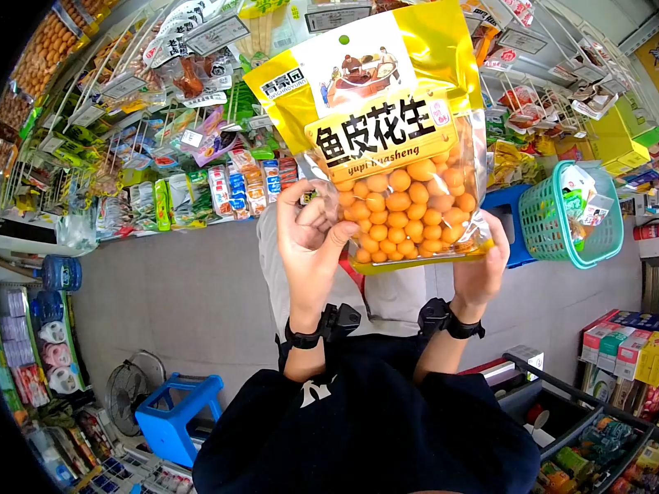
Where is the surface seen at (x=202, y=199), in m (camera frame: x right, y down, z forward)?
(-0.510, -0.182, 0.909)

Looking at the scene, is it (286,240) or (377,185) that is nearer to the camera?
(377,185)

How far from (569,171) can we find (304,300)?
797mm

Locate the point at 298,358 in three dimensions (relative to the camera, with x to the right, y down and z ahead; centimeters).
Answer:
(-5.2, 17.2, 36.4)

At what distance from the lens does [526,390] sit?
0.721 meters

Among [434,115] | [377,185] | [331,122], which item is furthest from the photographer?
[377,185]

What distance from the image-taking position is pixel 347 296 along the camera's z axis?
23.31 inches

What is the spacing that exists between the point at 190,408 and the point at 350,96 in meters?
1.159

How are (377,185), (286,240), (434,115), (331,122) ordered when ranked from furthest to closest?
(286,240) > (377,185) > (331,122) > (434,115)

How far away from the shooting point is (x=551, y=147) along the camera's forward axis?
69.0cm

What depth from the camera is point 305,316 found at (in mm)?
269

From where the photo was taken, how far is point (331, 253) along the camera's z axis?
23.6 cm

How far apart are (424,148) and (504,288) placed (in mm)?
1271

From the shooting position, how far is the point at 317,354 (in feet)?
1.199

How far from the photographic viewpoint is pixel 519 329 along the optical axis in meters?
1.087

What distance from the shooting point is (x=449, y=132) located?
151 millimetres

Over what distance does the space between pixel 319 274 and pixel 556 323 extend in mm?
1600

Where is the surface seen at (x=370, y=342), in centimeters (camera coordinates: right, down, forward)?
(7.8, 19.0, 47.3)

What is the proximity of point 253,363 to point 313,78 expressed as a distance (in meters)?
1.268

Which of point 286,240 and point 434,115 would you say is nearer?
point 434,115

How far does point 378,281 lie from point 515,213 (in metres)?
0.573

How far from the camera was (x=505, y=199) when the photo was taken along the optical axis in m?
0.767

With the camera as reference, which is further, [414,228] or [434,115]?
[414,228]
